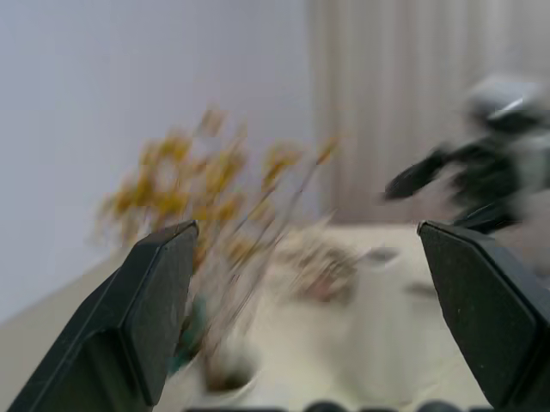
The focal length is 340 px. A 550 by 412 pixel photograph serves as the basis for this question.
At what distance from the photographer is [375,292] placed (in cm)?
30.9

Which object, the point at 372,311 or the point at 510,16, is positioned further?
the point at 510,16

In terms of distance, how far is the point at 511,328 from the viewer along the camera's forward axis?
0.211 ft

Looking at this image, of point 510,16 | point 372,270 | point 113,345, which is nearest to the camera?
point 113,345

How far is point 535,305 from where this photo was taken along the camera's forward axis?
61mm

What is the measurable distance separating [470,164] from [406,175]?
0.071m

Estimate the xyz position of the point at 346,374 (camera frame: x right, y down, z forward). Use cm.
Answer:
(7.8, 18.3, 36.4)

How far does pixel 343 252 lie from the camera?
24.94 inches

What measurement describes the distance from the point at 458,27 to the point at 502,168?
106.9 centimetres

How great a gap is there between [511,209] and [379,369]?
0.620ft

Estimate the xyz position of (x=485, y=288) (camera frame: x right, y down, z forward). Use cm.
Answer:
(4.5, 1.8, 7.1)

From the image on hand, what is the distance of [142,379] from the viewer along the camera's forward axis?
0.065 m

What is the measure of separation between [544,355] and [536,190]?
0.759ft

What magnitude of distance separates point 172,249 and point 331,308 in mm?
443

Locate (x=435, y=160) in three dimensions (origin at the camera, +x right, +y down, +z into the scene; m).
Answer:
(0.151, -0.044, 0.318)

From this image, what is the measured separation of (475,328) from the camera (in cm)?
7.6

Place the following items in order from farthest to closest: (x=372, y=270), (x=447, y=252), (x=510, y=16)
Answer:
(x=510, y=16) → (x=372, y=270) → (x=447, y=252)

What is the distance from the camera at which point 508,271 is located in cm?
6.8

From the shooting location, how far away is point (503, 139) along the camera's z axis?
24.9cm

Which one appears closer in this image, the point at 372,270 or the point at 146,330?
the point at 146,330

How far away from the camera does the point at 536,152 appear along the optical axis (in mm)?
239
